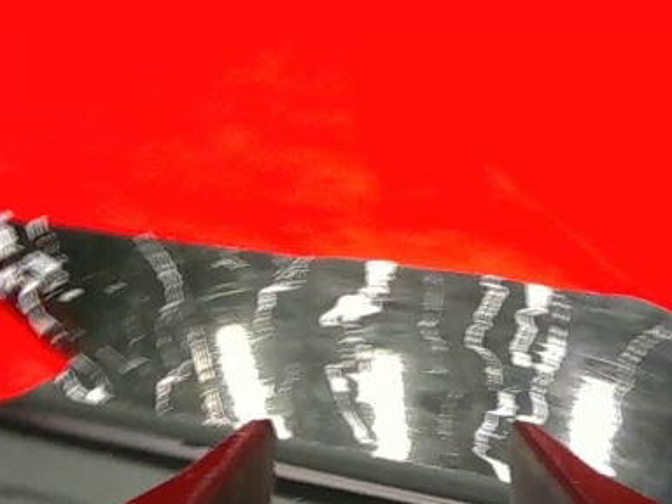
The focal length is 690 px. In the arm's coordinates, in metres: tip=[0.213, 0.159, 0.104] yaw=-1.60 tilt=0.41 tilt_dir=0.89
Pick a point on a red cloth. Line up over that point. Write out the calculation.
Red cloth: pixel (590, 105)
Where the gripper would land: (485, 251)
Error right in the picture ≈ 0.027 m
Error up in the picture ≈ 0.049 m
Picture right, in the arm's axes = (cos(yaw), sin(yaw)) = (cos(-1.60), sin(-1.60)) = (-0.029, -1.000)
Picture up, in the arm's axes = (-sin(yaw), cos(yaw)) = (1.000, -0.029)
Move = error right × picture right + error up × picture up = 0.027 × (-0.029, -1.000) + 0.049 × (1.000, -0.029) = (0.048, -0.028) m
Target = tip + move = (0.213, 0.159) + (0.048, -0.028) = (0.261, 0.131) m
Length of the move = √(0.048² + (-0.028)²) = 0.056 m
Lined up before the move (within 0.02 m)? 0.056 ≥ 0.02, so no
